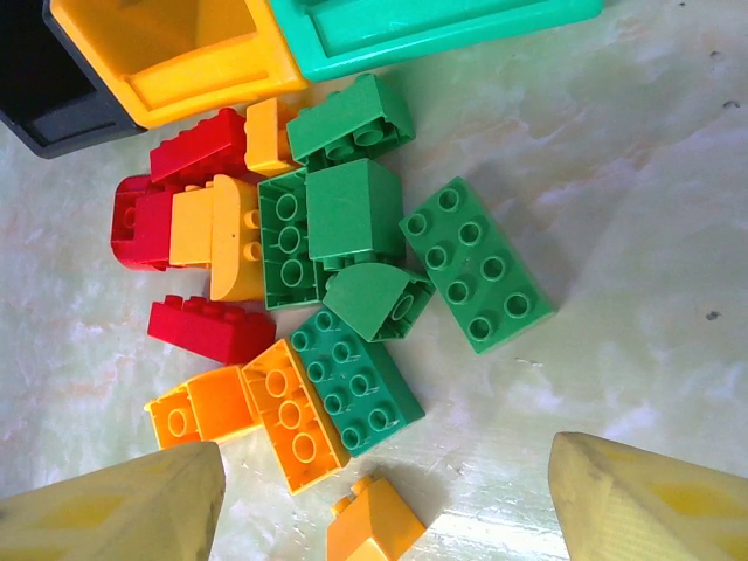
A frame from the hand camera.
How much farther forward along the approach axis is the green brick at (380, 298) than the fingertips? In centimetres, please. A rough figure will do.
~9 cm

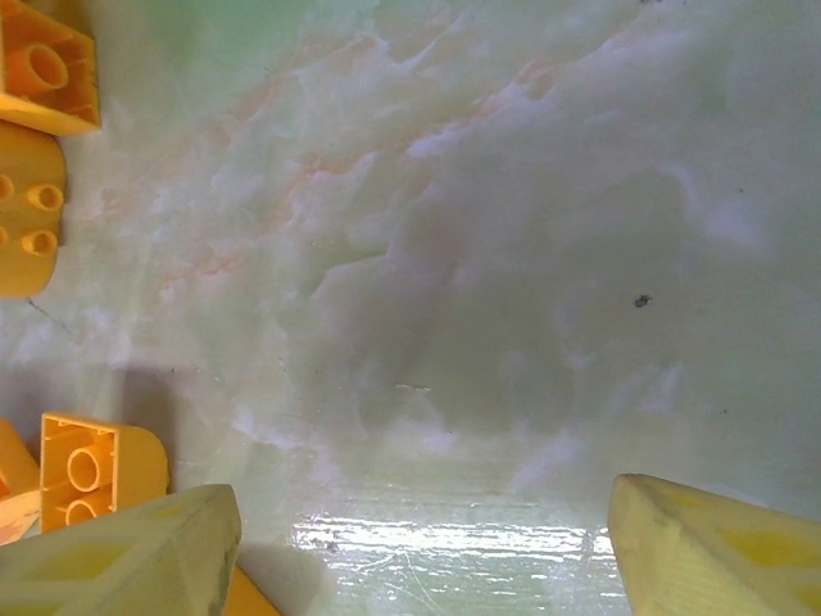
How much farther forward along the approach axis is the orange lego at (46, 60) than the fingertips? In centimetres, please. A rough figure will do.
~11 cm

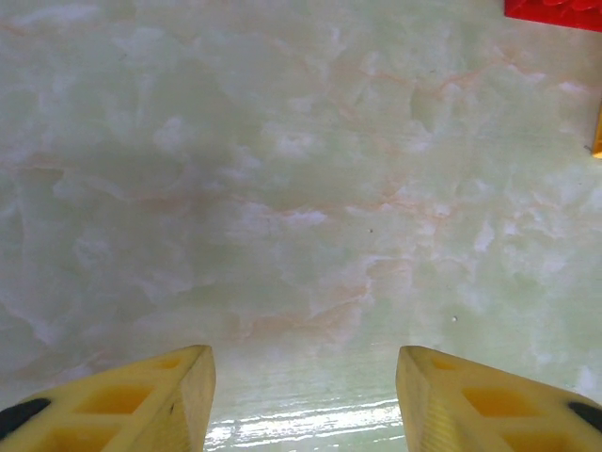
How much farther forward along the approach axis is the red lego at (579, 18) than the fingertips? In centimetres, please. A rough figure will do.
~14 cm

